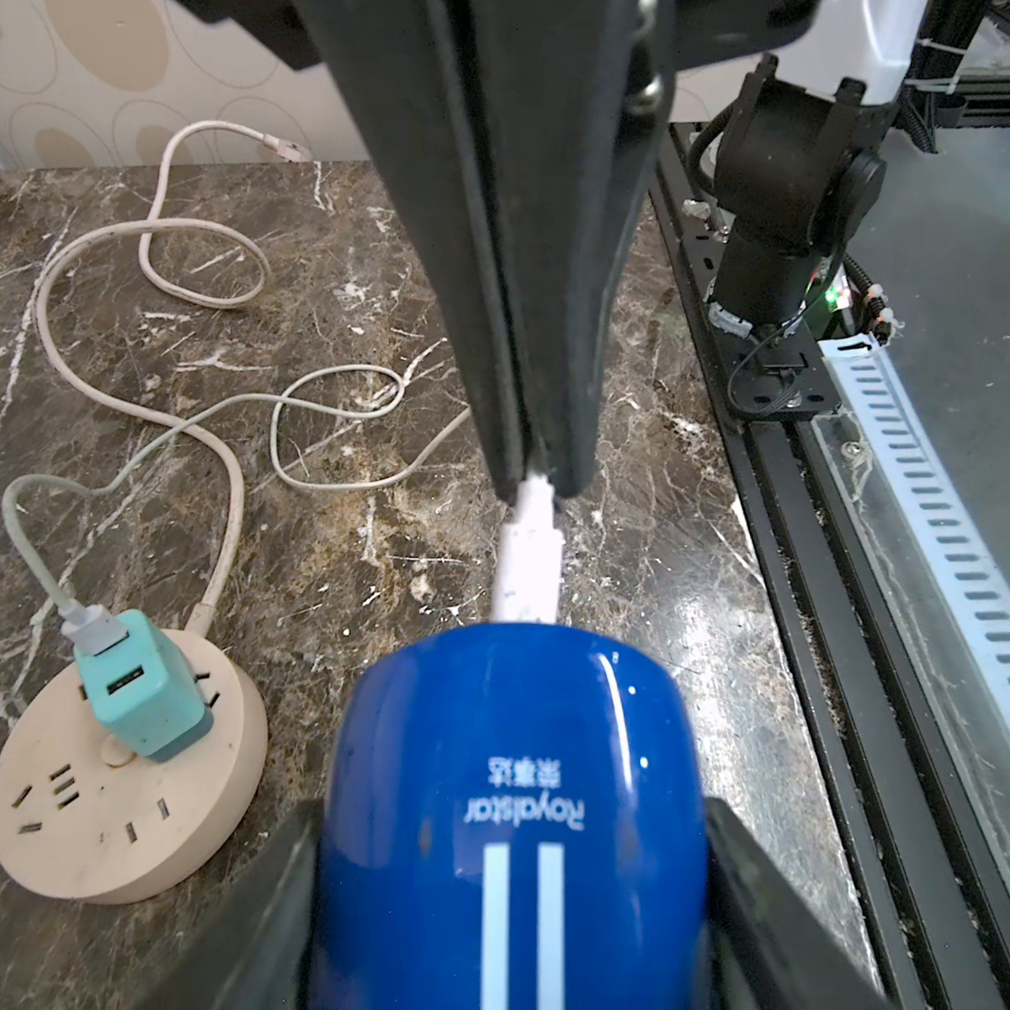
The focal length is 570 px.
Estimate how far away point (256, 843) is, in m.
0.246
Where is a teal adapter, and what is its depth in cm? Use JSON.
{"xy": [139, 685], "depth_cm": 20.7}
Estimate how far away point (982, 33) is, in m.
0.668
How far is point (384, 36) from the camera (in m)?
0.070
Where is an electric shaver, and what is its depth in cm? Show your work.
Pixel: (517, 699)
Endpoints: (324, 816), (704, 816)
Span in the image = 704 - 324 = 380 px
Actual span: about 5.4 cm
Distance from the camera = focal length * actual span / span in the image = 570 * 5.4 / 380 = 8.1 cm
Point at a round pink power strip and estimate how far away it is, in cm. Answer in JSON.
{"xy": [119, 806], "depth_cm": 22.7}
